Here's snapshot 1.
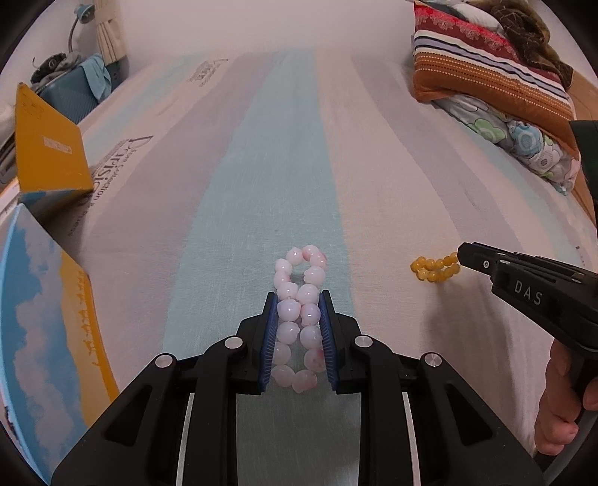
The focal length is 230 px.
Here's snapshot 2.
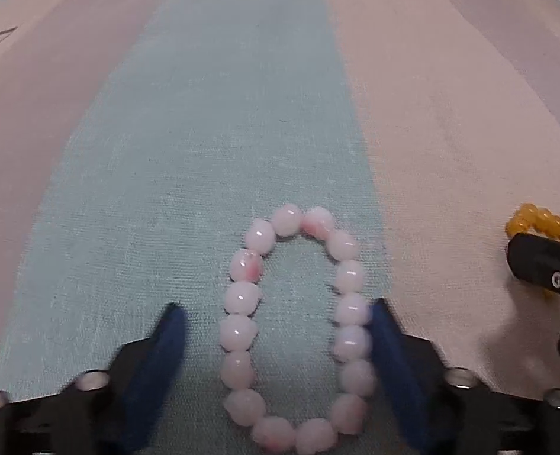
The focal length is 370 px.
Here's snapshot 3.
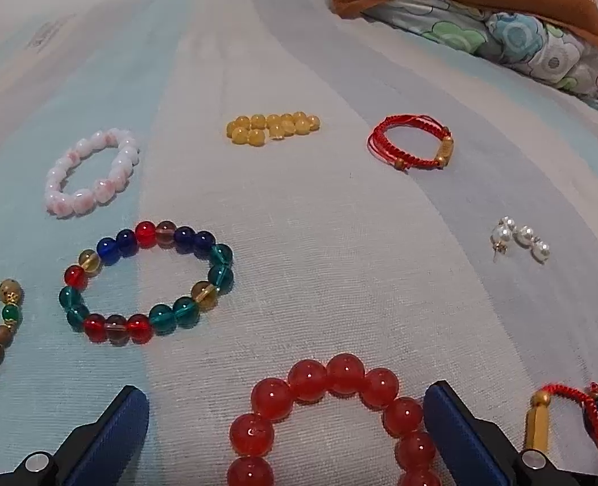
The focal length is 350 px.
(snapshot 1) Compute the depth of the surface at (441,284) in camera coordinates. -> approximately 18.5 cm
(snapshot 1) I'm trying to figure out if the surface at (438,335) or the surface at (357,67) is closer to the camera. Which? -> the surface at (438,335)
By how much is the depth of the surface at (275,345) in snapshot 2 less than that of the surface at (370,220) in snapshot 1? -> 11.8 cm
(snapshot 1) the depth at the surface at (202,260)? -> approximately 18.9 cm
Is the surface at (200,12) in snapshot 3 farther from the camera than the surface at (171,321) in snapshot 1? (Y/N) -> Y
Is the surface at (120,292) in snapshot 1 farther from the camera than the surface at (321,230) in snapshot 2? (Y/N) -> Y
